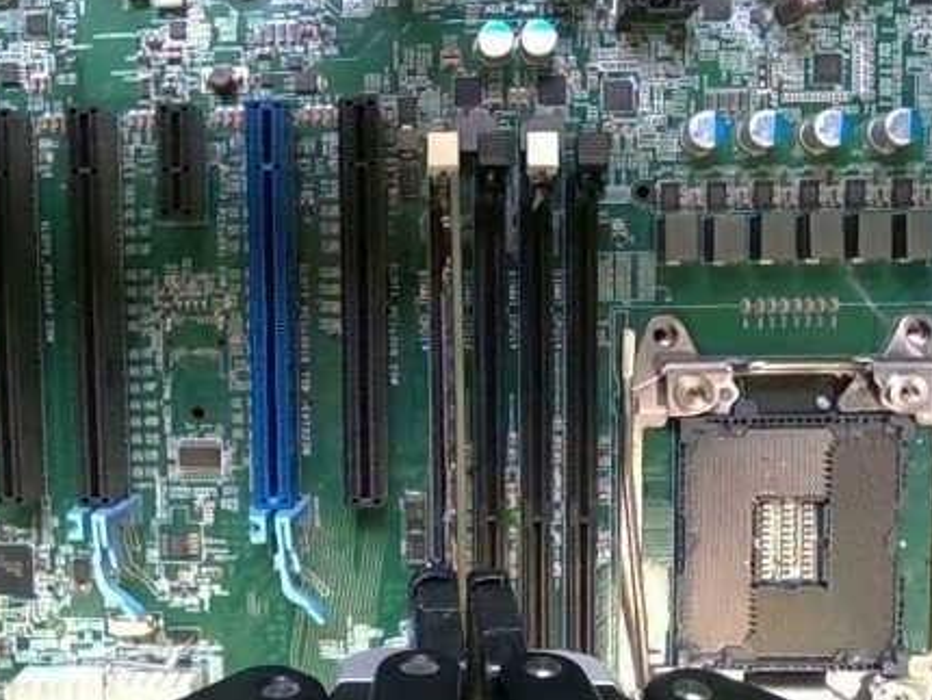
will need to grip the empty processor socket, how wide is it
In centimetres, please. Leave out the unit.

4.8

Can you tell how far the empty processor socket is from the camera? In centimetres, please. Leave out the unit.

19.1

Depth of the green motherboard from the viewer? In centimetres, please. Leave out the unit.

19.8

